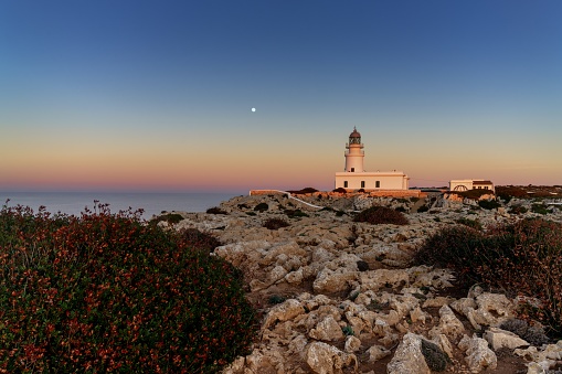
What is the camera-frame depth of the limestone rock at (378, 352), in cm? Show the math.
Edges: (367, 360), (390, 350)
Actual size across the line of sight ≈ 35.6 cm
Apparent size = √((390 - 367)² + (360 - 350)²) = 25 px
Focal length ≈ 330 px
Depth = focal length · actual size / apparent size = 330 · 35.6 / 25 = 469.9 cm
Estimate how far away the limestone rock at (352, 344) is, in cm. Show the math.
Edges: (344, 345), (361, 345)
Actual size across the line of sight ≈ 25.6 cm
Apparent size = 361 - 344 = 17 px
Depth = focal length · actual size / apparent size = 330 · 25.6 / 17 = 496.9 cm
